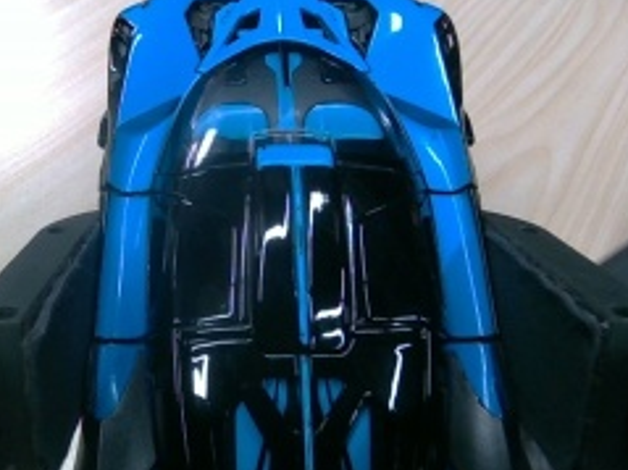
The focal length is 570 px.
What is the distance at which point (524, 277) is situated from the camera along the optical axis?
81 mm

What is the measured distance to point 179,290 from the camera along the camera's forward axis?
80 mm

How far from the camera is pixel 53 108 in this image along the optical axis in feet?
0.83

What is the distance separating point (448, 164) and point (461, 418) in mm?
37

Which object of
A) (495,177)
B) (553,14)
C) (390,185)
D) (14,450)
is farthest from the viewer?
(553,14)

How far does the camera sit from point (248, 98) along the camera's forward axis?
8.8 centimetres

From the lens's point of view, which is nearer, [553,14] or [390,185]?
[390,185]

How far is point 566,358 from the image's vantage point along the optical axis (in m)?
0.07

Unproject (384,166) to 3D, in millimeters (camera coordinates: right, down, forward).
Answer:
(10, -10, 86)

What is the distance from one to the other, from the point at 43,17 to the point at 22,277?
26.9cm

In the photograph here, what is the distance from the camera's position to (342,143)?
86mm

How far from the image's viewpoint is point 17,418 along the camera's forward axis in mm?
64

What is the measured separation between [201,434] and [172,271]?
0.074 feet

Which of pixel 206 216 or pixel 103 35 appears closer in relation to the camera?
pixel 206 216

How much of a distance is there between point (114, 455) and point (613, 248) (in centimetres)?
24.5

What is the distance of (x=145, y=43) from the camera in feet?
0.30

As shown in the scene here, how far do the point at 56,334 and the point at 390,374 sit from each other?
44 millimetres

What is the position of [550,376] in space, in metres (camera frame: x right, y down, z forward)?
(0.029, 0.018, 0.077)

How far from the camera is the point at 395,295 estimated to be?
82 mm

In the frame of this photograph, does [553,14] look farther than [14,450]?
Yes

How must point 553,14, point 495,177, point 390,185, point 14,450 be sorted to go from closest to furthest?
1. point 14,450
2. point 390,185
3. point 495,177
4. point 553,14

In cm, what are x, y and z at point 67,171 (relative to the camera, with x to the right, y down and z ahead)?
(-10.8, -2.8, 23.7)

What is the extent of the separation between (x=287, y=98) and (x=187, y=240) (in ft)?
0.09
